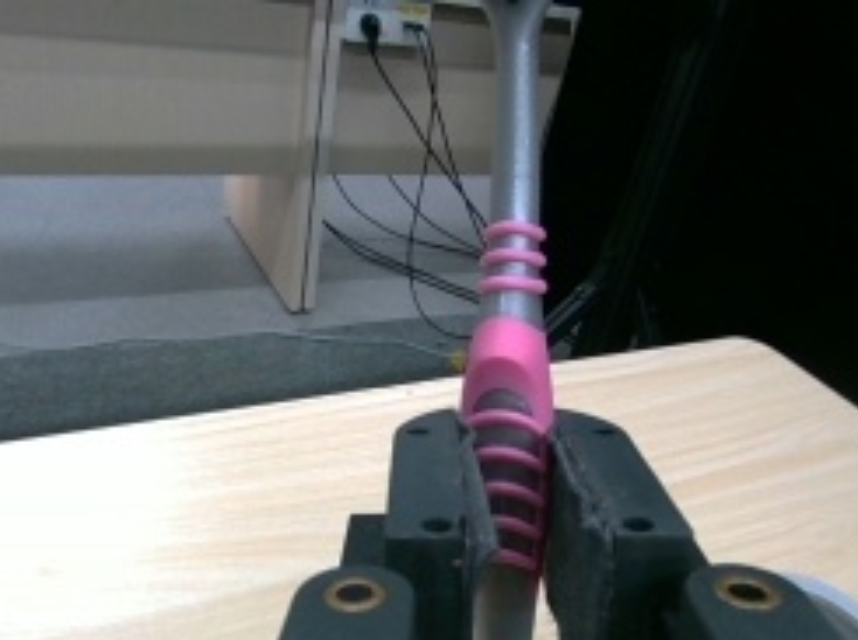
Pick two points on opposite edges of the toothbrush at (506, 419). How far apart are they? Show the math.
Actual size: about 1.2 cm
Endpoints: (467, 419), (551, 419)
Size in the image = 551 - 467 = 84 px
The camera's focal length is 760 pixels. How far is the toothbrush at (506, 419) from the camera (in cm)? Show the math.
Distance = focal length * actual size / size in the image = 760 * 1.2 / 84 = 10.9 cm
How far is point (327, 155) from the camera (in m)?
1.542
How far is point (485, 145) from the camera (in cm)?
170.1
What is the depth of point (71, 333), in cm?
152.6
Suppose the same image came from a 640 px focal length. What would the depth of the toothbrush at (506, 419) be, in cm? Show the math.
Distance = focal length * actual size / size in the image = 640 * 1.2 / 84 = 9.1 cm
